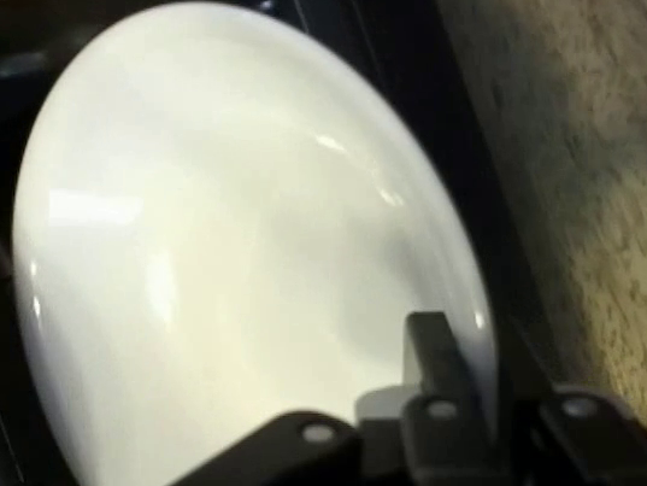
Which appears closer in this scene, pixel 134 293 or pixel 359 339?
pixel 359 339

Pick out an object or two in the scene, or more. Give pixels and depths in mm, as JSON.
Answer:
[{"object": "white bowl", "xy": [227, 233], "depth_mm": 200}]

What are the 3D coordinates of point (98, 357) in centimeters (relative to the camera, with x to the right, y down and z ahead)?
(-5.6, 2.8, 21.6)

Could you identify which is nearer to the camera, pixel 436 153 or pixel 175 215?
pixel 175 215

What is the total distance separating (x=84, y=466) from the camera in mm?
214

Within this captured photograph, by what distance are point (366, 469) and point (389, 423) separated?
0.040 feet

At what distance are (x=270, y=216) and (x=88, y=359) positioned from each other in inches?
2.48

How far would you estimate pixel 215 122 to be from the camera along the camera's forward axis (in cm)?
18.4

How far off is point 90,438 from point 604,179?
0.166 metres

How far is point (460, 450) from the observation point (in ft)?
0.373

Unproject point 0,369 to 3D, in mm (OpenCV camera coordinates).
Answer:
(-142, 56, 385)

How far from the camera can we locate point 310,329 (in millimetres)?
194

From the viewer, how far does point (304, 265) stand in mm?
191

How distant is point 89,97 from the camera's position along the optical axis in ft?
0.624

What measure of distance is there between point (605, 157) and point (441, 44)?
60mm

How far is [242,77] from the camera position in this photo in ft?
0.567

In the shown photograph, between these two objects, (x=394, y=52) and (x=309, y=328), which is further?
(x=394, y=52)

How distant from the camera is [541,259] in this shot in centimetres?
29.0
